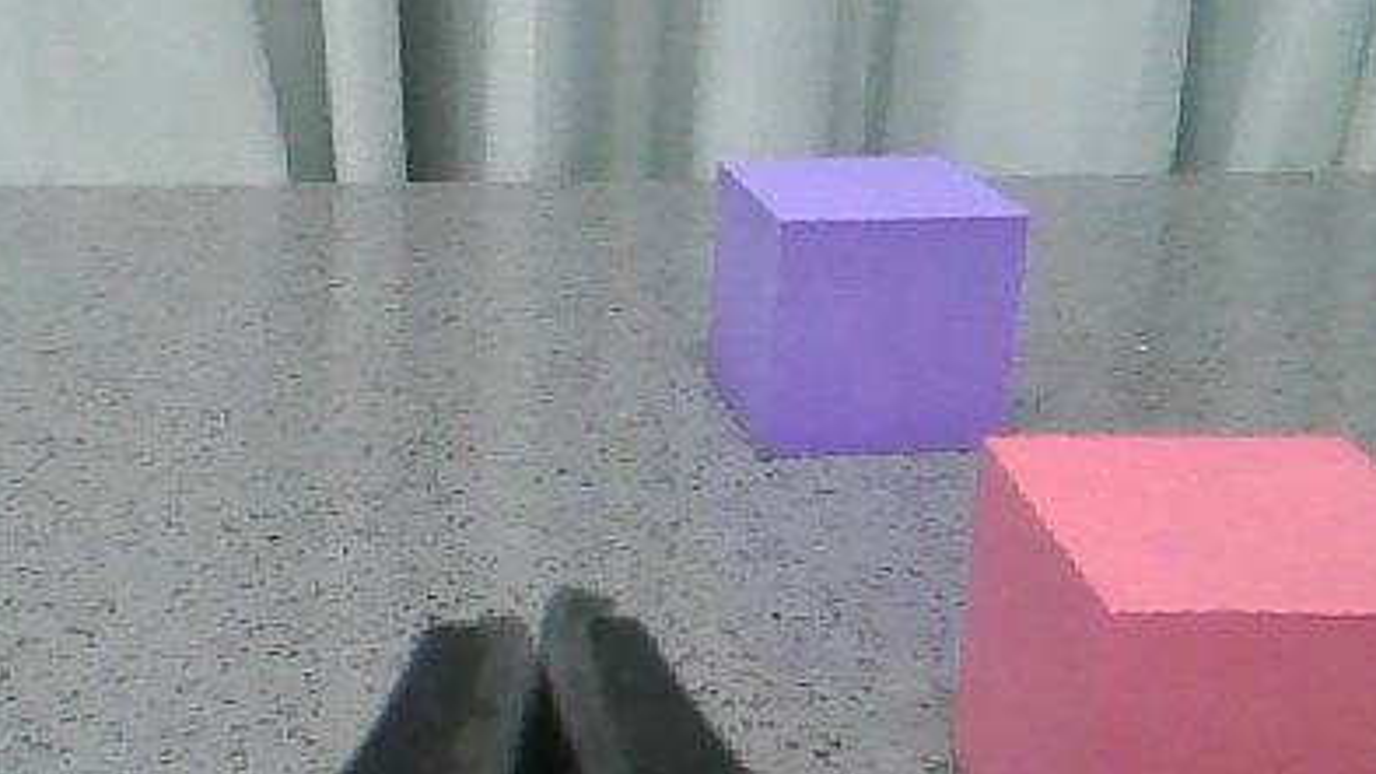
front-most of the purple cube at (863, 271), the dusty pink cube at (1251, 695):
The dusty pink cube
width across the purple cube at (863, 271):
8.0 centimetres
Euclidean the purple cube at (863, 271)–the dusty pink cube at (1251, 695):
18.4 centimetres
